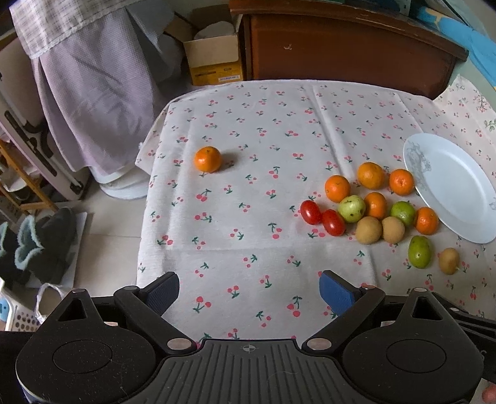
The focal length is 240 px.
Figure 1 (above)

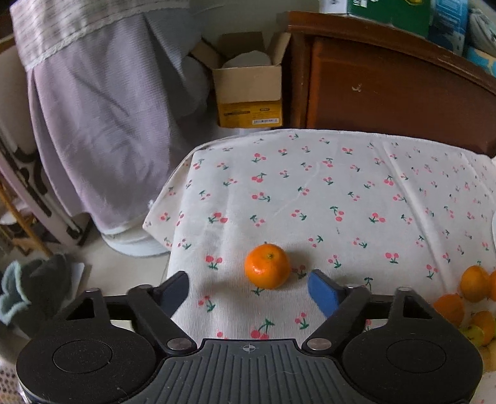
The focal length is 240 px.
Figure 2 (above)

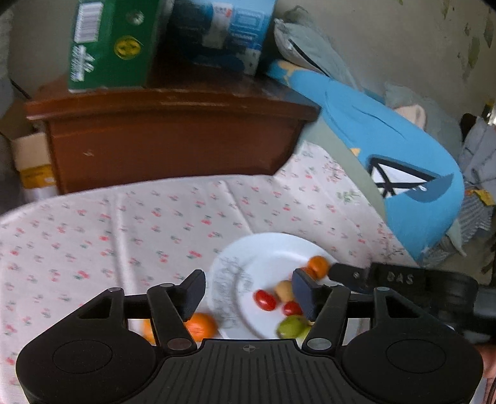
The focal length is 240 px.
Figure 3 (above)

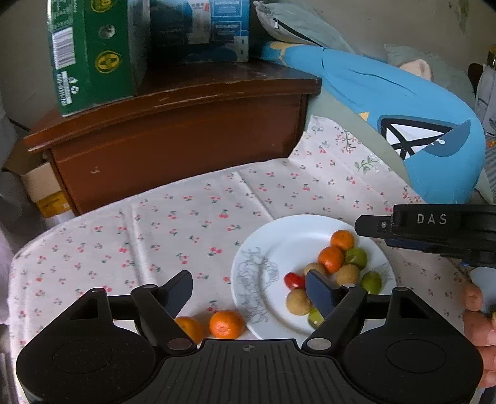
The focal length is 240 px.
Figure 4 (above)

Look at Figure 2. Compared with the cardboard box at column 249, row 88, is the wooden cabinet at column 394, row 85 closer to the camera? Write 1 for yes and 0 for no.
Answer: 1
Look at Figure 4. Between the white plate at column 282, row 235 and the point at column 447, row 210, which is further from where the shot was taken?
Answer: white plate at column 282, row 235
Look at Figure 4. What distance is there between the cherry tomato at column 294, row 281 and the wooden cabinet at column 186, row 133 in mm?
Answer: 268
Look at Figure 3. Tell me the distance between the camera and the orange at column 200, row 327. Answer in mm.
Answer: 212
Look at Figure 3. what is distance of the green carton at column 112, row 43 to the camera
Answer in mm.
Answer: 215
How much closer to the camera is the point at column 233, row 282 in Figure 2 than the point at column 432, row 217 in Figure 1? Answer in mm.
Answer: 39
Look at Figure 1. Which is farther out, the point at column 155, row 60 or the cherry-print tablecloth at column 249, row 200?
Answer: point at column 155, row 60
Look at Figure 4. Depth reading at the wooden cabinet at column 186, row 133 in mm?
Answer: 357
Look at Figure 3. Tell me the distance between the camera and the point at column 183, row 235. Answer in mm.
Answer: 329
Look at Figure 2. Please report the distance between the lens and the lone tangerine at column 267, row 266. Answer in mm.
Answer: 158
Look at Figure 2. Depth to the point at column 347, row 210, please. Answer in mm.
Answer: 220
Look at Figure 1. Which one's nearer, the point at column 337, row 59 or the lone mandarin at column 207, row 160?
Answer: lone mandarin at column 207, row 160
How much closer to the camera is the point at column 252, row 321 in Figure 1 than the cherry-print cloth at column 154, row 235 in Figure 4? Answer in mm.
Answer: 127
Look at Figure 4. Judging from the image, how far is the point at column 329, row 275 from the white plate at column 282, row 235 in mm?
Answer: 84
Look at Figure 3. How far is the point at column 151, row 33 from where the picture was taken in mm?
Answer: 227
